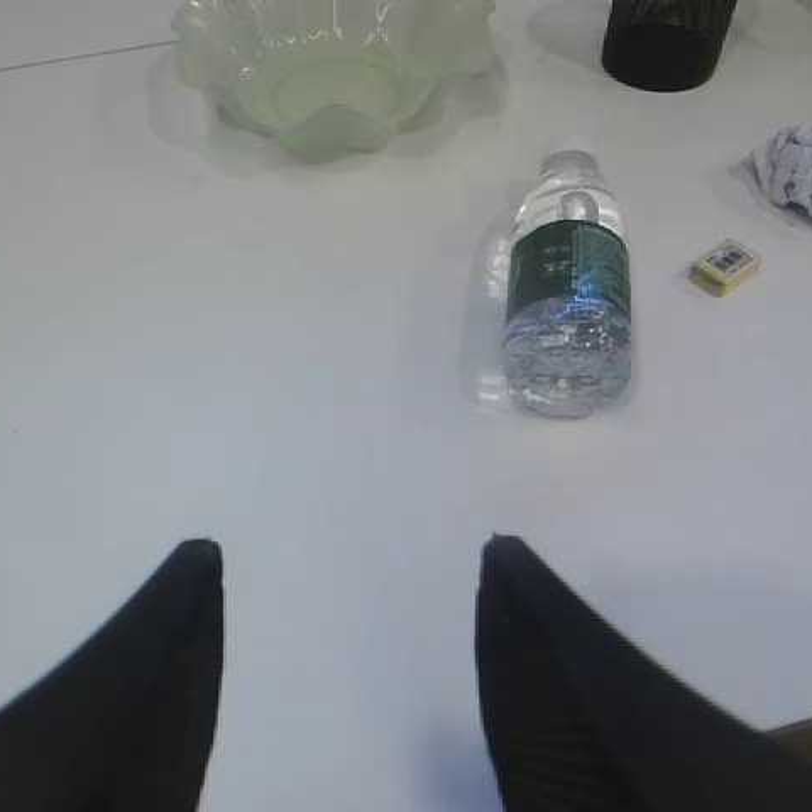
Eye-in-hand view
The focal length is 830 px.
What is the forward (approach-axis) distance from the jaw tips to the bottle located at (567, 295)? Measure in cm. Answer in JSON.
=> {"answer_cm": 27.3}
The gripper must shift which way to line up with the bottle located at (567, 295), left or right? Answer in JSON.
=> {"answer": "right"}
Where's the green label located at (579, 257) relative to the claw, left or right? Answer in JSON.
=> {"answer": "right"}
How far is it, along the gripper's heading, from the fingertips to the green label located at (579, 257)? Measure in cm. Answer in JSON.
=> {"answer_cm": 29.3}
